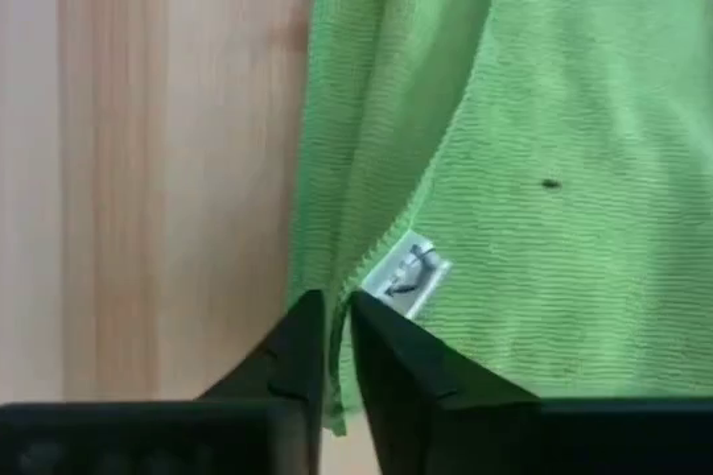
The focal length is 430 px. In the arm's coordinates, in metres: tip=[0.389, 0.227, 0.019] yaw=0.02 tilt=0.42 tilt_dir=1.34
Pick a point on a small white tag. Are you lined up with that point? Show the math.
Small white tag: pixel (404, 279)
Spot straight below the gripper: (334, 302)
Offset right in the picture ≈ 0.022 m
Offset up in the picture ≈ 0.008 m
Picture right, in the arm's axes = (cos(yaw), sin(yaw)) = (cos(0.02), sin(0.02)) = (1.000, 0.020)
Picture up, in the arm's axes = (-sin(yaw), cos(yaw)) = (-0.020, 1.000)
Move = offset right · picture right + offset up · picture up = 0.022 · (1.000, 0.020) + 0.008 · (-0.020, 1.000) = (0.022, 0.008) m
Target = tip + move = (0.389, 0.227) + (0.022, 0.008) = (0.411, 0.235) m
Length of the move = √(0.022² + 0.008²) = 0.023 m
Lined up (within 0.02 m)? 0.023 ≥ 0.02, so no
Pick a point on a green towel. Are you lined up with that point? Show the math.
Green towel: pixel (518, 119)
Spot straight below the gripper: (334, 302)
Offset right in the picture ≈ 0.062 m
Offset up in the picture ≈ 0.060 m
Picture right, in the arm's axes = (cos(yaw), sin(yaw)) = (cos(0.02), sin(0.02)) = (1.000, 0.020)
Picture up, in the arm's axes = (-sin(yaw), cos(yaw)) = (-0.020, 1.000)
Move = offset right · picture right + offset up · picture up = 0.062 · (1.000, 0.020) + 0.060 · (-0.020, 1.000) = (0.061, 0.061) m
Target = tip + move = (0.389, 0.227) + (0.061, 0.061) = (0.450, 0.288) m
Length of the move = √(0.061² + 0.061²) = 0.086 m
Lined up (within 0.02 m)? 0.086 ≥ 0.02, so no
